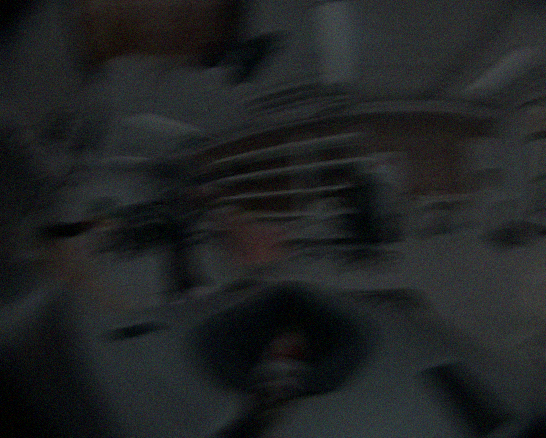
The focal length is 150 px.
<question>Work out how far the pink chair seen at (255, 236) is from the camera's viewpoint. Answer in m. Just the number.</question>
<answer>1.35</answer>
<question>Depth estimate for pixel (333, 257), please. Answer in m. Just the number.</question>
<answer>1.92</answer>
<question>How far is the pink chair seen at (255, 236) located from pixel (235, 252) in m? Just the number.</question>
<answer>0.27</answer>
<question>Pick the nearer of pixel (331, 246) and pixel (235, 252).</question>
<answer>pixel (235, 252)</answer>
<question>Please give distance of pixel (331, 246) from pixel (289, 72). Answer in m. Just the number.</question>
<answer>2.73</answer>
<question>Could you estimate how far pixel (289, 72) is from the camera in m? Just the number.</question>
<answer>1.49</answer>
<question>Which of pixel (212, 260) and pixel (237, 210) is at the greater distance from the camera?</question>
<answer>pixel (237, 210)</answer>
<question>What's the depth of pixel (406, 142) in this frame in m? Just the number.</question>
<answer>1.84</answer>
